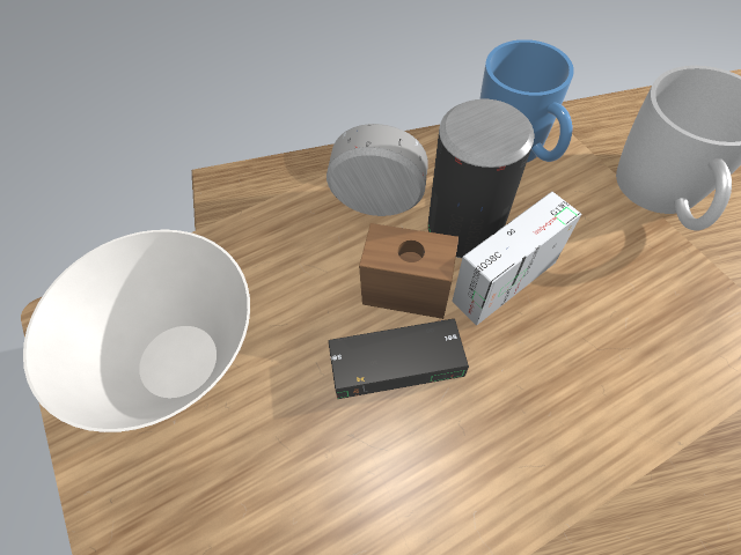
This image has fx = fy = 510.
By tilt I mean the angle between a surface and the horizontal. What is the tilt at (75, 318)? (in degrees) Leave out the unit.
61

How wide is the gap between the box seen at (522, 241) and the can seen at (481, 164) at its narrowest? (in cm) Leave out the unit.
1.3

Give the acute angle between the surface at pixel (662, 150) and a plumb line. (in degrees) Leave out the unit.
2

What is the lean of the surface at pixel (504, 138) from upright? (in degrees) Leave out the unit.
90

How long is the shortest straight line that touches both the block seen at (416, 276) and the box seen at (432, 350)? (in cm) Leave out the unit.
1.1

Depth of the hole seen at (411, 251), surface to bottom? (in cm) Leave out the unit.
1.6

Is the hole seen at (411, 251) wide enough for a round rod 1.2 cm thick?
yes

